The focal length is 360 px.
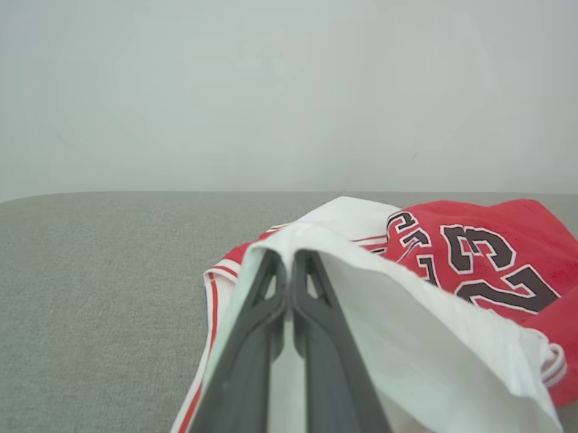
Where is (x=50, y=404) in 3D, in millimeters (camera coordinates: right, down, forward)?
(-129, 101, 176)

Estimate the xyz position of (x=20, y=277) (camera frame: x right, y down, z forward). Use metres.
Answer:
(-0.209, 0.047, 0.262)

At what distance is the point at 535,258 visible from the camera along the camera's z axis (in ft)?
0.937

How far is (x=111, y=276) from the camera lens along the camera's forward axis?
26.8 cm

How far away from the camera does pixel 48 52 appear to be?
472 millimetres

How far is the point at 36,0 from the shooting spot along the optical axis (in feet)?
1.469

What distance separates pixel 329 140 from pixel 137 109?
0.962ft

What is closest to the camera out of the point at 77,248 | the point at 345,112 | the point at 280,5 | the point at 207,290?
the point at 207,290

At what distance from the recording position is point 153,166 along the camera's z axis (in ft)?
1.812

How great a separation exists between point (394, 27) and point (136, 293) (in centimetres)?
49.8

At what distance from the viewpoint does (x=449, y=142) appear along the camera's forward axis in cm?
60.5

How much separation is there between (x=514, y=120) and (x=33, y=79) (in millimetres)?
740

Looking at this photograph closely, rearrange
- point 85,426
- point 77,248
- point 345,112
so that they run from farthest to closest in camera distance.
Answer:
point 345,112 → point 77,248 → point 85,426

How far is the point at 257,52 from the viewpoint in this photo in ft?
1.677

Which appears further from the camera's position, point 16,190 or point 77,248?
point 16,190

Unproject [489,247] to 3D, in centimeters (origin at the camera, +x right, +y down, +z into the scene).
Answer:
(16.5, 2.6, 29.2)

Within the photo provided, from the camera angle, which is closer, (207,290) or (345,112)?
(207,290)

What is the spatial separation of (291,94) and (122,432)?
481 mm

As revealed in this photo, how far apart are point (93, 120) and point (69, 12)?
13.5cm

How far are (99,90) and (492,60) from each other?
1.922 feet

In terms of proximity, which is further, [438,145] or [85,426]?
[438,145]

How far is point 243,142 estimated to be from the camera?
0.559 metres

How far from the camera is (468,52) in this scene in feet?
1.802
